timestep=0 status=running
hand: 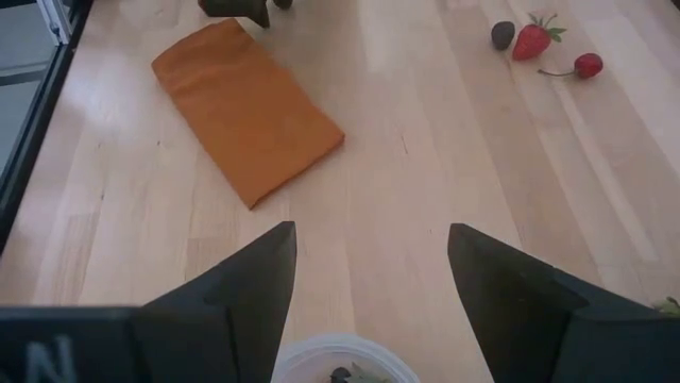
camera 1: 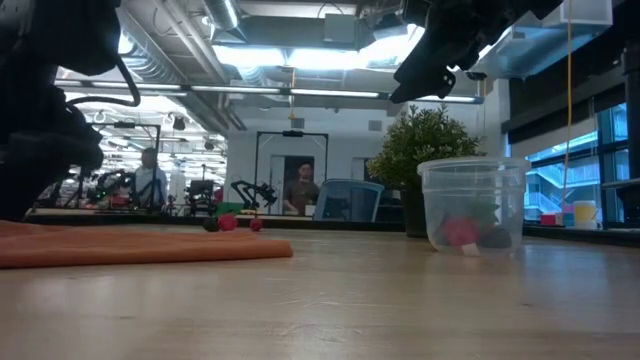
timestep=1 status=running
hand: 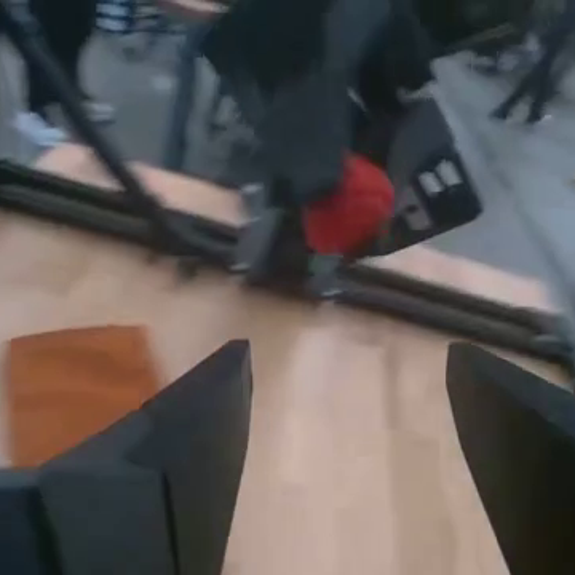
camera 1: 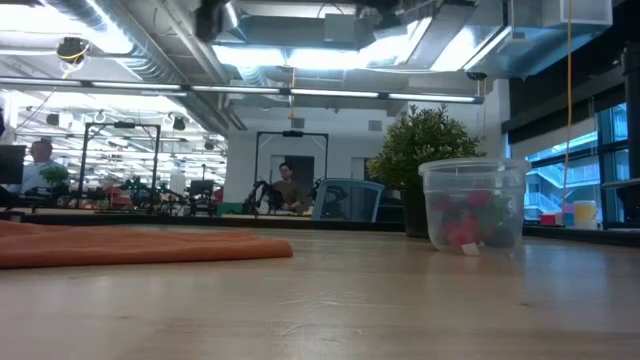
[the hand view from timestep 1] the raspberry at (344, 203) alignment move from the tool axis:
Right 4 mm, up 26 mm.
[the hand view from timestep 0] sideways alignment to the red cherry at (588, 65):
Right 228 mm.
